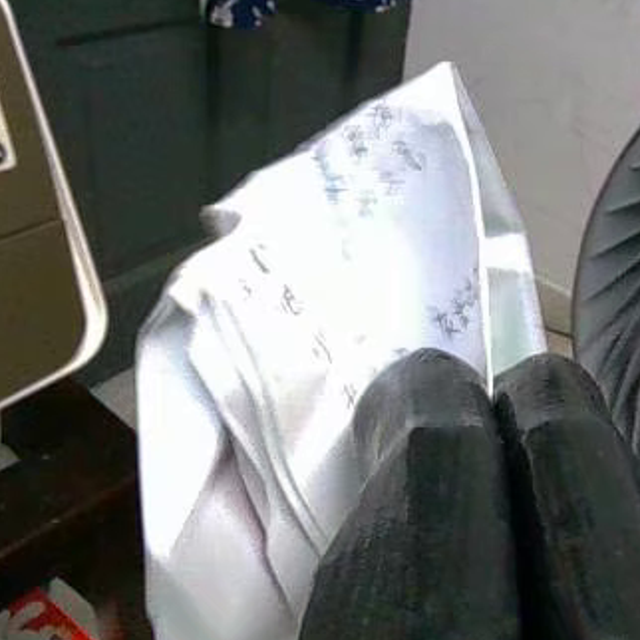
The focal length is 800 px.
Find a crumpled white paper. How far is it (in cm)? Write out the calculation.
Pixel: (320, 344)
Endpoints: (145, 571), (486, 141)
Span in the image = √((486 − 145)² + (571 − 141)²) = 549 px
Actual span ≈ 8.3 cm
Distance from the camera = focal length × actual span ÷ span in the image = 800 × 8.3 ÷ 549 = 12.1 cm
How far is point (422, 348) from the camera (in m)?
0.116
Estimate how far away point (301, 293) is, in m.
0.119
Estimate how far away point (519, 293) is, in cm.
13.3
